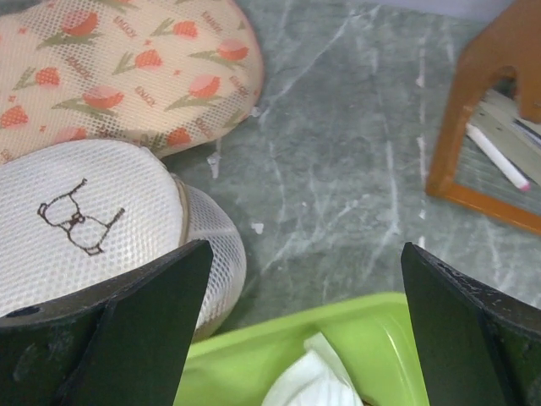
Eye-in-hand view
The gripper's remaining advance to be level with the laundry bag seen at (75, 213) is 7.0 cm.
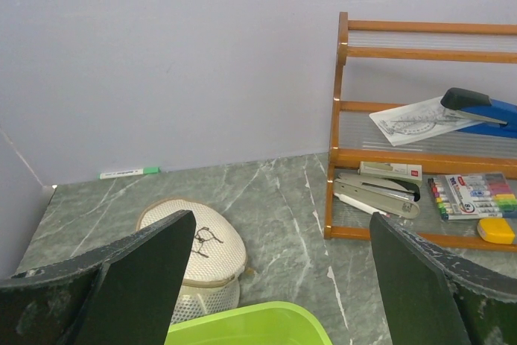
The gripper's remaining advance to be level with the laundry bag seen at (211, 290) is 6.9 cm.
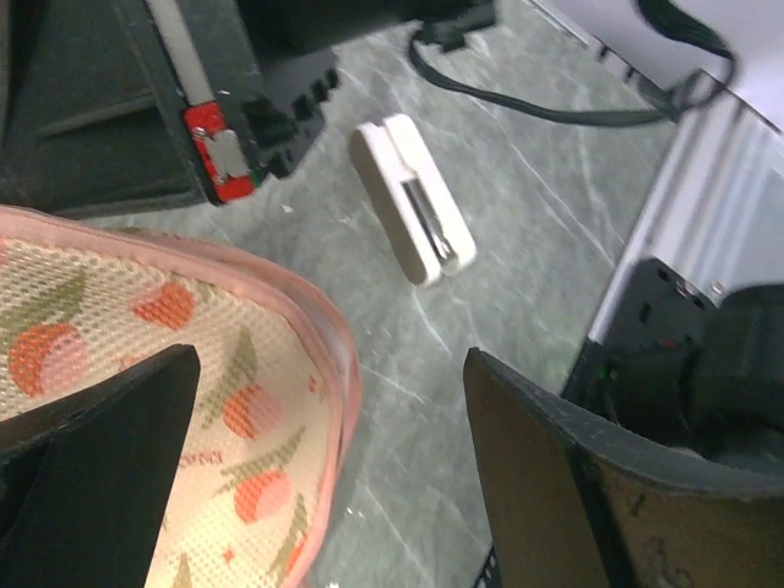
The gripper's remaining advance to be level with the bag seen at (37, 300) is 1.1 cm.
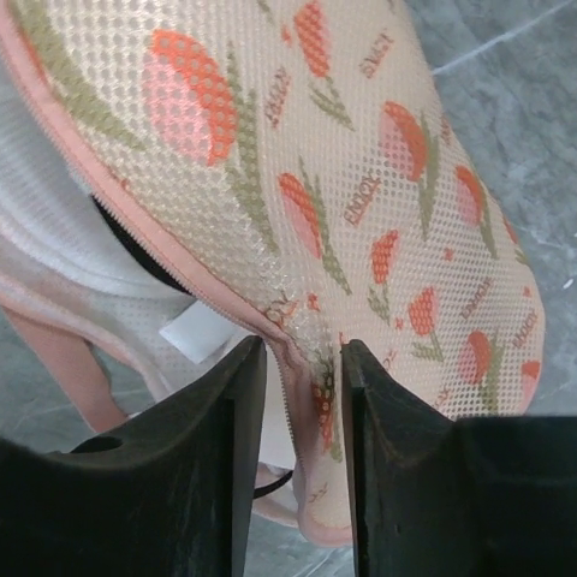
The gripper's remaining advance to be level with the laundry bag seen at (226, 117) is 3.4 cm.
